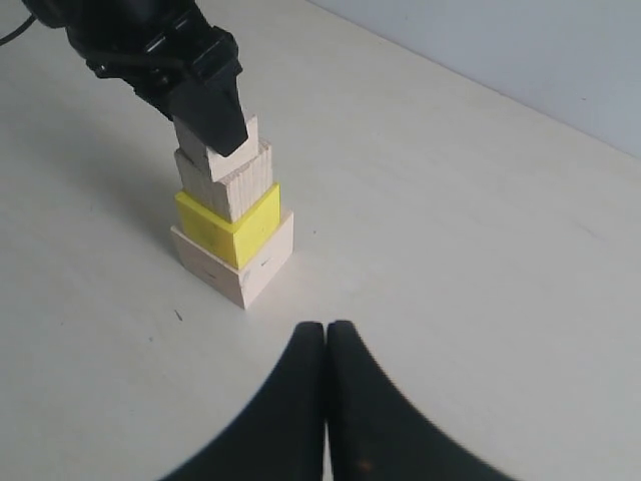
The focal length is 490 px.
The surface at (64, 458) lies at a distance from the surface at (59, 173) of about 30.6 centimetres.
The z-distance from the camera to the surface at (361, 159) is 60.1 centimetres.
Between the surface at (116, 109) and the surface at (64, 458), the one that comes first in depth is the surface at (64, 458).
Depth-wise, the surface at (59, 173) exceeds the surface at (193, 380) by 11.5 centimetres.
